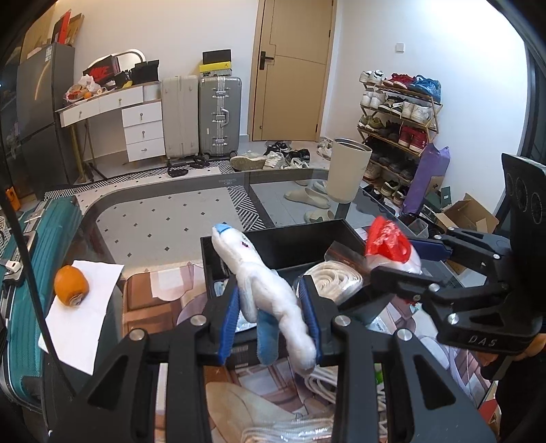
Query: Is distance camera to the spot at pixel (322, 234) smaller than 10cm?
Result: no
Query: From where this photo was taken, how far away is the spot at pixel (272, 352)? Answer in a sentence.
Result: The camera sees the spot at pixel (272, 352) at a depth of 10.0cm.
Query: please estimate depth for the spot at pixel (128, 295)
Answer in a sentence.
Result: The camera depth at the spot at pixel (128, 295) is 21.1cm.
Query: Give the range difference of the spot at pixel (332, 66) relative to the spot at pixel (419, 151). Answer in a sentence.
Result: The distance from the camera to the spot at pixel (332, 66) exceeds that to the spot at pixel (419, 151) by 78.2cm.
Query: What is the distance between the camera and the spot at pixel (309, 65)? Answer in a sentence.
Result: The camera sees the spot at pixel (309, 65) at a depth of 184.1cm.
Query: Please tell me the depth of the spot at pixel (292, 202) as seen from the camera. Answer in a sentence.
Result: The spot at pixel (292, 202) appears at a camera distance of 43.1cm.
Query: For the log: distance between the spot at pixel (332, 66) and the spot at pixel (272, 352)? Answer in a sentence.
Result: The segment joining the spot at pixel (332, 66) and the spot at pixel (272, 352) has a length of 276.3cm.
